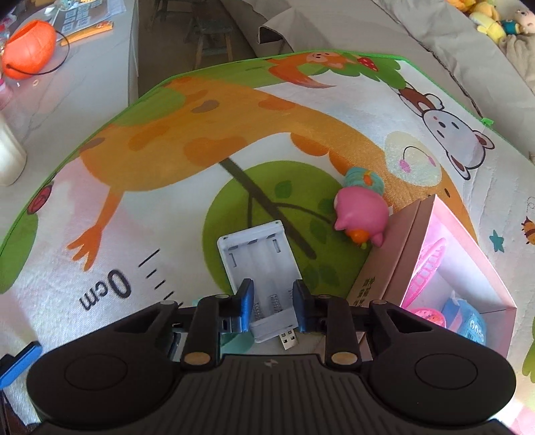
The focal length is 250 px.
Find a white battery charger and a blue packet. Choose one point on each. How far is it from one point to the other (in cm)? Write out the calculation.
White battery charger: at (259, 268), depth: about 17.5 cm
Blue packet: at (471, 321), depth: about 16.7 cm
Difference in the image plane: about 20.7 cm
Depth difference = 17.5 - 16.7 = 0.8 cm
Total distance = sqrt(difference in the image plane^2 + depth difference^2) = sqrt(20.7^2 + 0.8^2) = 20.7 cm
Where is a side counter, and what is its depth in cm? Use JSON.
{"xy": [84, 77], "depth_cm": 32.2}
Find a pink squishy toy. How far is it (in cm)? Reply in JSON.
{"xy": [363, 214], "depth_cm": 18.8}
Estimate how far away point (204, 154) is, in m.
0.208
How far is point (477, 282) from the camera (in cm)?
18.8
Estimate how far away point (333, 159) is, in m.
0.233
